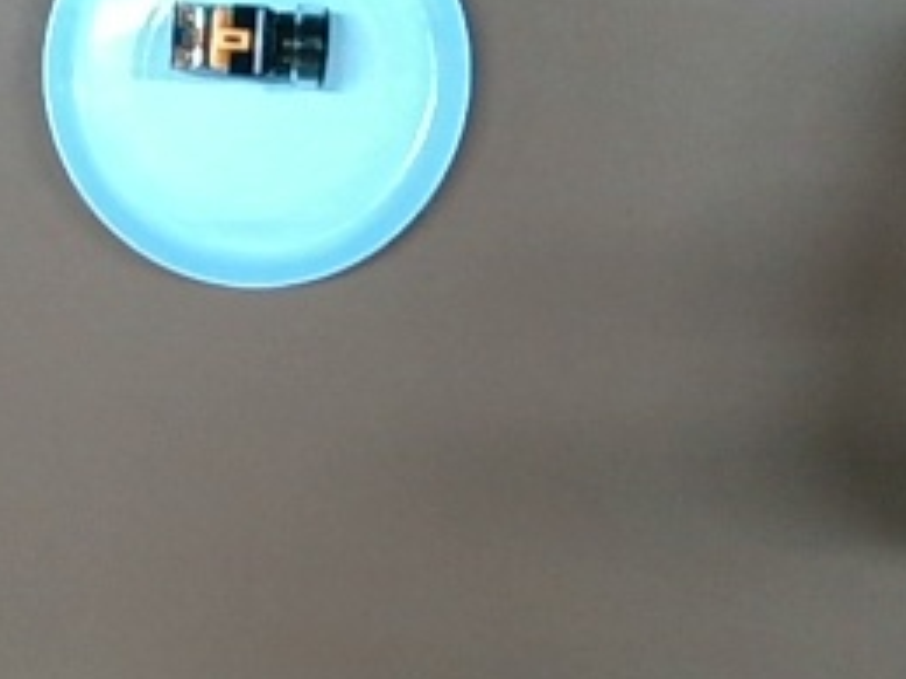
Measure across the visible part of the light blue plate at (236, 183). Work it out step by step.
Physical size ~ 18.6 cm
Opposite edges: (43, 70), (470, 70)
Apparent size = 470 - 43 = 427 px
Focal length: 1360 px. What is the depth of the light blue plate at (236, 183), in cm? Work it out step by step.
Depth = focal length * physical size / apparent size = 1360 * 18.6 / 427 = 59.2 cm
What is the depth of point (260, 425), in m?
0.631
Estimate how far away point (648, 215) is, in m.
0.611
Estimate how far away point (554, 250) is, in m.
0.615
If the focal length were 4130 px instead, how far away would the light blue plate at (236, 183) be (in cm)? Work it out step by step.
Depth = focal length * physical size / apparent size = 4130 * 18.6 / 427 = 179.9 cm
